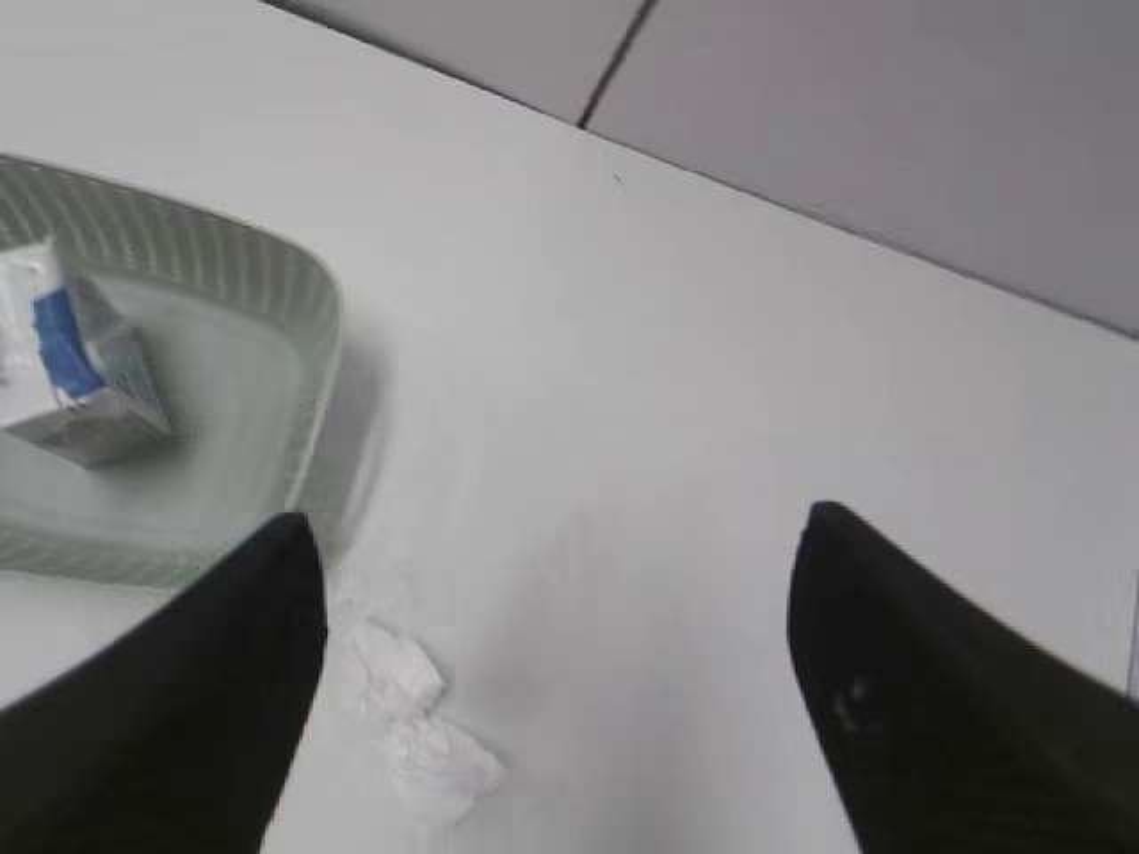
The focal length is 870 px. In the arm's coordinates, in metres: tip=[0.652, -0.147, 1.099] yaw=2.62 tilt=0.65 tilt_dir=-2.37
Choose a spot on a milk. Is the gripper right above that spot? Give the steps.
Milk: pixel (72, 365)
Spot straight below the gripper: (419, 570)
Offset right in the picture ≈ -0.130 m
Offset up in the picture ≈ 0.074 m
Picture right, in the arm's axes = (cos(yaw), sin(yaw)) = (cos(2.62), sin(2.62)) = (-0.867, 0.498)
Picture up, in the arm's axes = (-sin(yaw), cos(yaw)) = (-0.498, -0.867)
Move = offset right × picture right + offset up × picture up = -0.130 × (-0.867, 0.498) + 0.074 × (-0.498, -0.867) = (0.076, -0.129) m
Goal = tip + move = (0.652, -0.147) + (0.076, -0.129) = (0.728, -0.276) m
Length of the move = √(0.076² + (-0.129)²) = 0.150 m
Lined up (within 0.02 m)? 0.150 ≥ 0.02, so no
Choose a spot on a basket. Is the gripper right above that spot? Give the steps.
Basket: pixel (305, 312)
Spot straight below the gripper: (419, 570)
Offset right in the picture ≈ -0.056 m
Offset up in the picture ≈ 0.116 m
Picture right, in the arm's axes = (cos(yaw), sin(yaw)) = (cos(2.62), sin(2.62)) = (-0.867, 0.498)
Picture up, in the arm's axes = (-sin(yaw), cos(yaw)) = (-0.498, -0.867)
Move = offset right × picture right + offset up × picture up = -0.056 × (-0.867, 0.498) + 0.116 × (-0.498, -0.867) = (-0.009, -0.128) m
Goal = tip + move = (0.652, -0.147) + (-0.009, -0.128) = (0.643, -0.275) m
Length of the move = √((-0.009)² + (-0.128)²) = 0.128 m
Lined up (within 0.02 m)? 0.128 ≥ 0.02, so no
